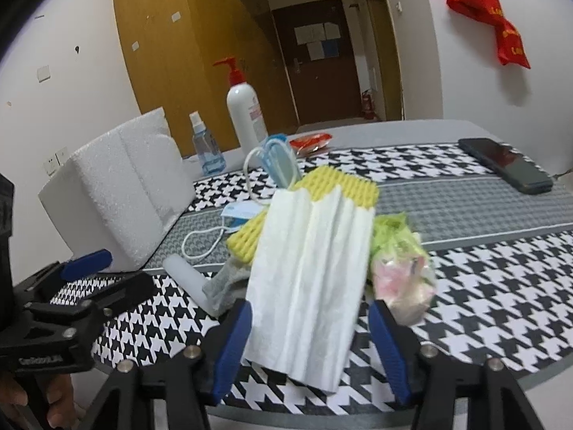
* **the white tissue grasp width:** 0.066 m
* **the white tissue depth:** 0.131 m
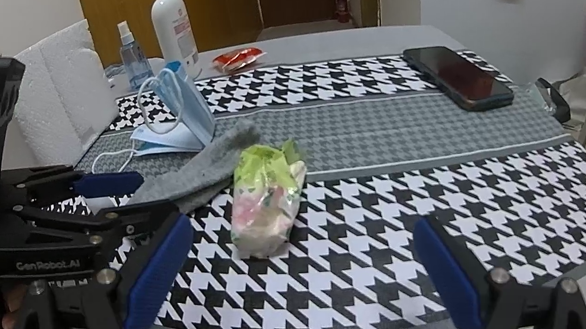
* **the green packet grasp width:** 0.041 m
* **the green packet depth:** 0.163 m
